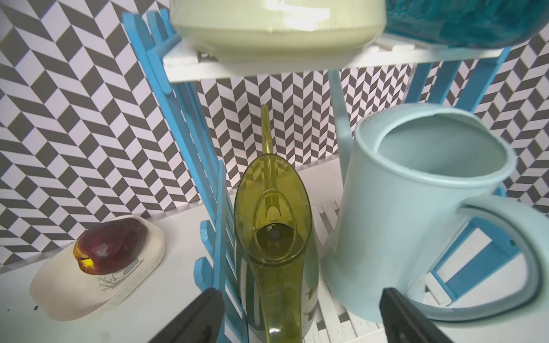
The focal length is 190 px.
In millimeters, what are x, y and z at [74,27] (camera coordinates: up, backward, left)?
(176, -238, 261)

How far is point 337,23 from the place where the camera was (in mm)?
78

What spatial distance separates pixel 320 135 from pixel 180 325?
0.470 m

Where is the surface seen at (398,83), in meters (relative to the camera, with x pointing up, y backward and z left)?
(0.241, -0.520, -0.306)

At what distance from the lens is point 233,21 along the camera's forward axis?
0.243 ft

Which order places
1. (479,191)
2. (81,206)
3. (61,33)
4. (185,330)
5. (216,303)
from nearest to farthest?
(185,330) < (216,303) < (479,191) < (61,33) < (81,206)

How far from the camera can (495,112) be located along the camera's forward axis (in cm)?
45.2

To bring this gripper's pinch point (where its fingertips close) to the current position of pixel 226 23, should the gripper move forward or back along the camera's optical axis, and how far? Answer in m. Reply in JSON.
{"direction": "back", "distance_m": 0.020}

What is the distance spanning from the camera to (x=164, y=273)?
1.013 feet

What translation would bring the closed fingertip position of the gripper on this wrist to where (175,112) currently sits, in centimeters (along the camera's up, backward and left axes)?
(8.9, -2.5, 6.9)

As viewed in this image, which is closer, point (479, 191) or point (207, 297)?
point (207, 297)

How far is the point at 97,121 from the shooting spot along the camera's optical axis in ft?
0.974

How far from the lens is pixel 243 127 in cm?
39.9

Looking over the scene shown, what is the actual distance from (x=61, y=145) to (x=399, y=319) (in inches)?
17.81

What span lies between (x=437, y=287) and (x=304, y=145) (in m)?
0.353

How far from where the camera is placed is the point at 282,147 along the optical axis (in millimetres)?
463

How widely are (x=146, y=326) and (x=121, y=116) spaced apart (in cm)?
29.4

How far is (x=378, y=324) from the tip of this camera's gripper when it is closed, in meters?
0.241

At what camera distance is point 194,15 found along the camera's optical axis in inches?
3.12

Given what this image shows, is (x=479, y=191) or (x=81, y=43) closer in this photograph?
(x=479, y=191)

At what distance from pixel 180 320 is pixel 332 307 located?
25.4cm

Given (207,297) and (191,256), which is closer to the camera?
(207,297)

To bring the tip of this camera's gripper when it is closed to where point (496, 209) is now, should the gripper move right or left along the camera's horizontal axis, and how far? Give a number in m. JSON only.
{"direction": "right", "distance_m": 0.113}

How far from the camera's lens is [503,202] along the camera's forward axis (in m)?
0.103

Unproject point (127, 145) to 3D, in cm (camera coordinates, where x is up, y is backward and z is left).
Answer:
(5.4, -33.1, 27.3)

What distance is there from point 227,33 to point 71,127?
1.190 ft

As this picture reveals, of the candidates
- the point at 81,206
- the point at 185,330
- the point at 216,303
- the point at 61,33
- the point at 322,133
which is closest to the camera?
the point at 185,330
